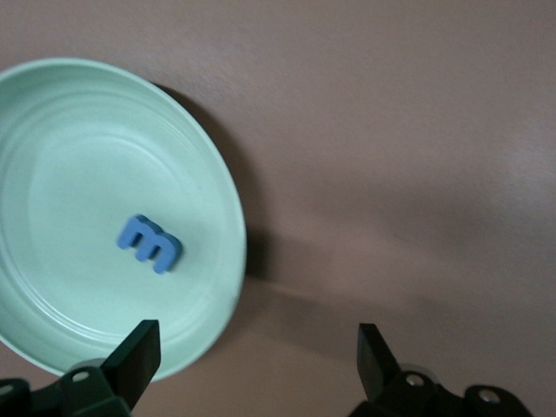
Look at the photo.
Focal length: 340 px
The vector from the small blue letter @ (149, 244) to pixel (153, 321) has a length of 7.3cm.
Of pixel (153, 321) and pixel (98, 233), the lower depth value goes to pixel (153, 321).
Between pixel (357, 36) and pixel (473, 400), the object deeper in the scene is pixel (357, 36).
